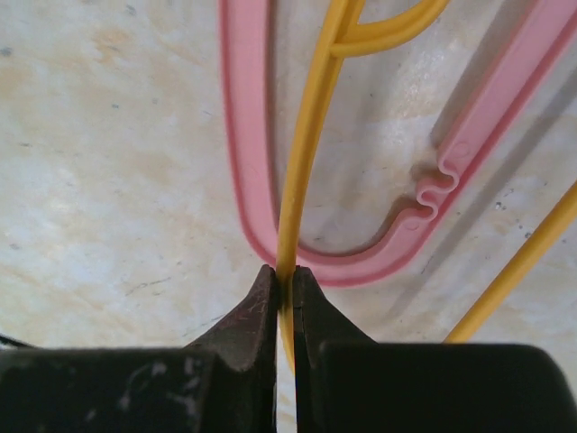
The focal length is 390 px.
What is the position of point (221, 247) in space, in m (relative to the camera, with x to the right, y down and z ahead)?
(-0.031, 0.015, 0.184)

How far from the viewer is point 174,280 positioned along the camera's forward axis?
201 millimetres

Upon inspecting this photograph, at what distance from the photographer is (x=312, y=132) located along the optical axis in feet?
0.376

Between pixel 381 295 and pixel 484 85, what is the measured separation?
10.5 centimetres

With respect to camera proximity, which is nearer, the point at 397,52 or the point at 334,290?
the point at 397,52

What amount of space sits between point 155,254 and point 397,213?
0.381 ft

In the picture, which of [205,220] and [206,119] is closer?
[206,119]

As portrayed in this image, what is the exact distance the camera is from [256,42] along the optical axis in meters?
0.127

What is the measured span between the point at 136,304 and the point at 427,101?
0.585 ft

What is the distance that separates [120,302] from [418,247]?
16.0 cm

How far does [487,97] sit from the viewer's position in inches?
4.99

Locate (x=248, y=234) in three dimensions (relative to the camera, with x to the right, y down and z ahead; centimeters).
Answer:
(-1.7, 0.8, 17.1)

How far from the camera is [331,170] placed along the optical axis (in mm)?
154

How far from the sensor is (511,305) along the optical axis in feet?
0.595

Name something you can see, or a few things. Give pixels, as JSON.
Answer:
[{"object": "pink hanger", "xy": [460, 153]}, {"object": "yellow hanger", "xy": [308, 153]}]

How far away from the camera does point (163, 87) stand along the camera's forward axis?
5.67 inches

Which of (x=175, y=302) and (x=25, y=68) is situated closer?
(x=25, y=68)

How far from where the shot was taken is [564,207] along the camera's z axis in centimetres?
14.9
